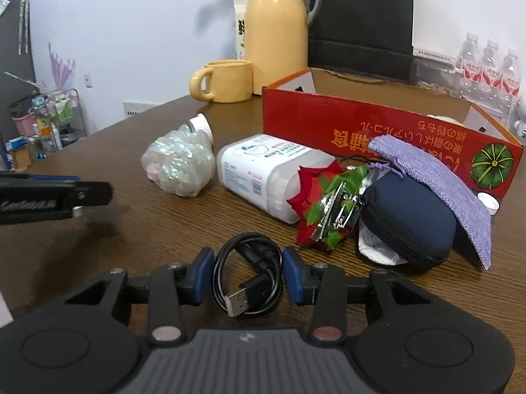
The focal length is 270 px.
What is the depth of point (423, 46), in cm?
52.6
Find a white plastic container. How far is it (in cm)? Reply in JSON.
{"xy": [266, 174], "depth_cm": 19.5}
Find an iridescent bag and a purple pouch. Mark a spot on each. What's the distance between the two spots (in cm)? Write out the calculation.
Iridescent bag: pixel (178, 163), depth ≈ 22.3 cm
Purple pouch: pixel (431, 174), depth ≈ 18.0 cm
Gap across the image ≈ 20.3 cm
Depth gap = 22.3 - 18.0 = 4.3 cm
Distance = √(gap across the image² + depth gap²) = √(20.3² + 4.3²) = 20.8 cm
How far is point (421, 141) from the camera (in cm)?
24.9
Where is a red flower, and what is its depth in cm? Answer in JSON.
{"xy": [314, 202], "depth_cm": 16.6}
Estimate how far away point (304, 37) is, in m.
0.503
